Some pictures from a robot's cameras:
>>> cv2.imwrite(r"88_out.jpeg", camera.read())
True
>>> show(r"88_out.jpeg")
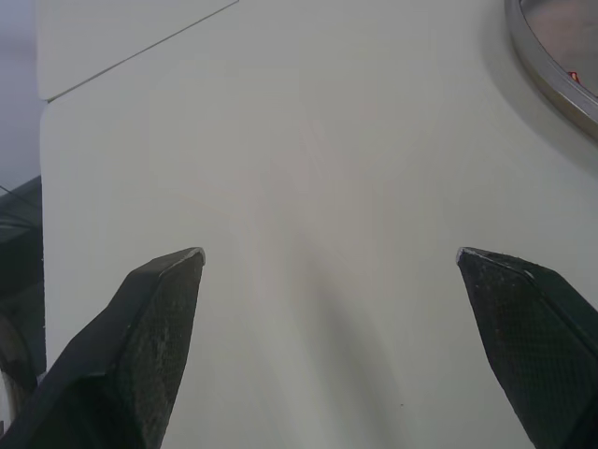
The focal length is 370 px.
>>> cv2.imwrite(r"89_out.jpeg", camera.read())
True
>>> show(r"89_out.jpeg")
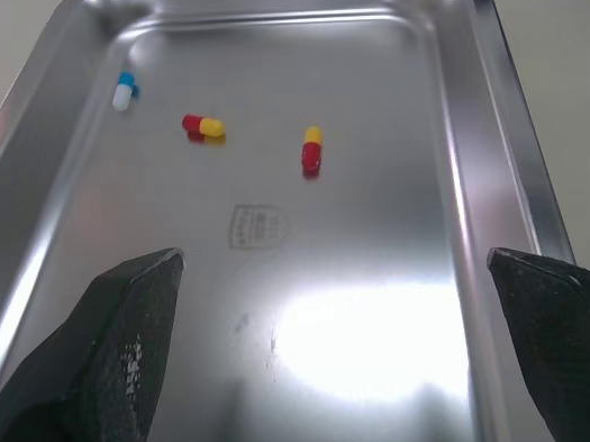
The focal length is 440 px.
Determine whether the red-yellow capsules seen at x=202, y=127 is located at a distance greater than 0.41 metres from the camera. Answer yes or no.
no

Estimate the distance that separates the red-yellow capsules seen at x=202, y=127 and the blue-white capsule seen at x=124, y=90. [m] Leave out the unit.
0.051

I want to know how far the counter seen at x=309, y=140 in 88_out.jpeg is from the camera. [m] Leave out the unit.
0.215

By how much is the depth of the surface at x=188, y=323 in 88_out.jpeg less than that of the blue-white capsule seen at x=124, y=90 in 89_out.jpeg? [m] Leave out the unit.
0.128

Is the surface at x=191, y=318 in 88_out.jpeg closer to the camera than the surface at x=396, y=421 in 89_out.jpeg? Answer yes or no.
yes

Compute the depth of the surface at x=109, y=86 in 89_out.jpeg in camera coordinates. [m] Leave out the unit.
0.226

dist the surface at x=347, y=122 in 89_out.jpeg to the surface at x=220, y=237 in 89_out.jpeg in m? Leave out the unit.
0.076

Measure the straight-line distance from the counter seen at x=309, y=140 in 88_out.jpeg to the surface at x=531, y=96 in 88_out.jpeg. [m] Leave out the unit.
0.118

